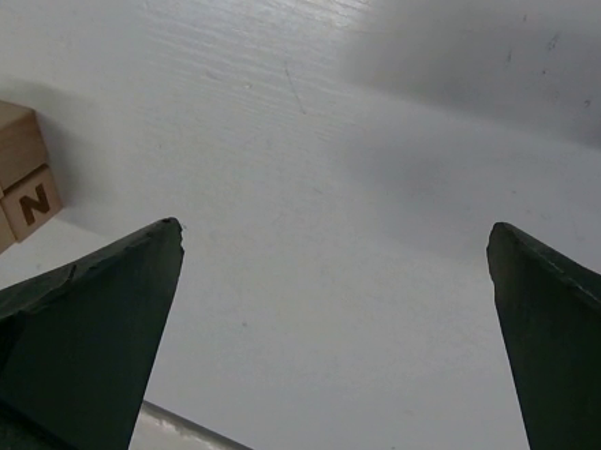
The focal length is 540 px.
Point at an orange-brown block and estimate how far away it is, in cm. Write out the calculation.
Pixel: (30, 203)
Opposite edges: (8, 219), (56, 187)
Apparent span = sqrt((56 - 8)^2 + (219 - 187)^2) = 58 px
Actual span: about 2.8 cm
Depth = focal length * actual span / apparent span = 540 * 2.8 / 58 = 26.1 cm
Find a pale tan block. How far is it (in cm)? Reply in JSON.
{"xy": [3, 127], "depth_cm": 24.3}
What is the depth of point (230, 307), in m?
0.290
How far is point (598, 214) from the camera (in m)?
0.186
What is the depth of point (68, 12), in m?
0.216
